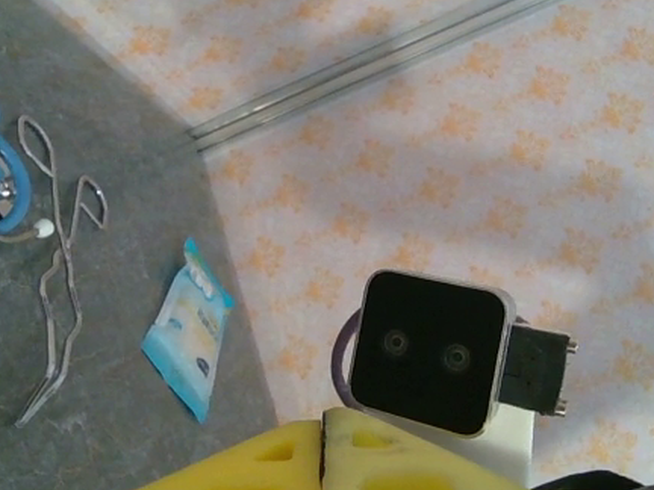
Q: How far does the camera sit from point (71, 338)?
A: Roughly 36.1 cm
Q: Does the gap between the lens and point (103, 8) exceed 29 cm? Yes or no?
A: Yes
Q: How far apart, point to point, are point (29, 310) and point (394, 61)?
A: Roughly 59.1 cm
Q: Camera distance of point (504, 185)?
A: Roughly 74.6 cm
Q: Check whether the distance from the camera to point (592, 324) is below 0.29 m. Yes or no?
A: No
